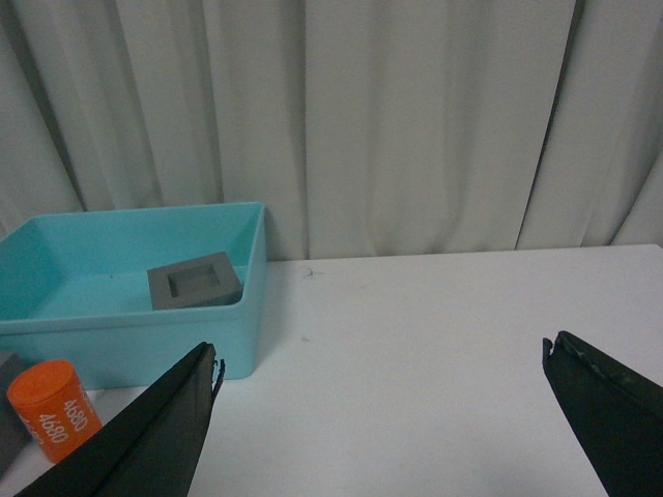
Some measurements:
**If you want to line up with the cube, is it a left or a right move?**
left

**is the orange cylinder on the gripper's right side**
No

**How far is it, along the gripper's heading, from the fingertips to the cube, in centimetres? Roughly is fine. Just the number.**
31

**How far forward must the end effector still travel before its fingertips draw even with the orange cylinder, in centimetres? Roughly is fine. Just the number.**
14

